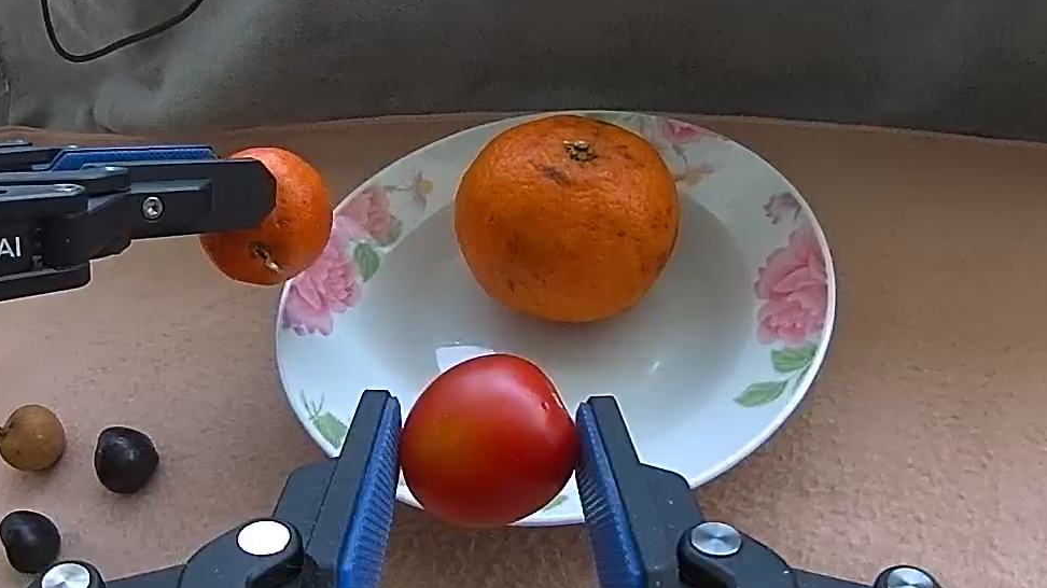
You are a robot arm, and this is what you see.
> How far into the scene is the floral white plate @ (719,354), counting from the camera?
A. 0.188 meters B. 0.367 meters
A
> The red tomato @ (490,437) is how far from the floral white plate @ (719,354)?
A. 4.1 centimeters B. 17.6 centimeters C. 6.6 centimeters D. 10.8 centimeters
D
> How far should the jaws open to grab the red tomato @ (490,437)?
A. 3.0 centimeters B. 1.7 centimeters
A
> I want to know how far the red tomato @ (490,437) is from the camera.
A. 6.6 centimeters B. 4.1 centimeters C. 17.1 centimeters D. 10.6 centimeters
D
